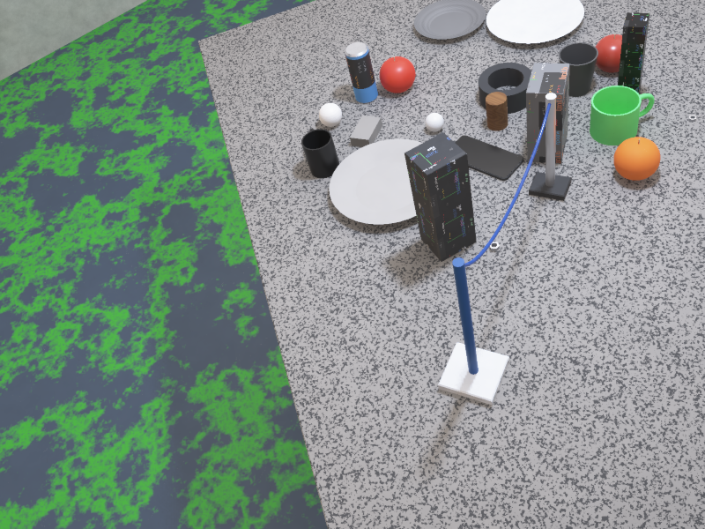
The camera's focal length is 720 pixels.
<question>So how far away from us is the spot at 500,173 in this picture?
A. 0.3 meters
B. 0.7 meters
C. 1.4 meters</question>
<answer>C</answer>
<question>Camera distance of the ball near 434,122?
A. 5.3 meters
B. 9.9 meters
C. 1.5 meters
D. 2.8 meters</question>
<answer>C</answer>
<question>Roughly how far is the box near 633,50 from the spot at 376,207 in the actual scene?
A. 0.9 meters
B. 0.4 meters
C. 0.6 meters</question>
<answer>C</answer>
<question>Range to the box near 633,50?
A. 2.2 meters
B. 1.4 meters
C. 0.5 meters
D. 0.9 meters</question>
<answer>B</answer>
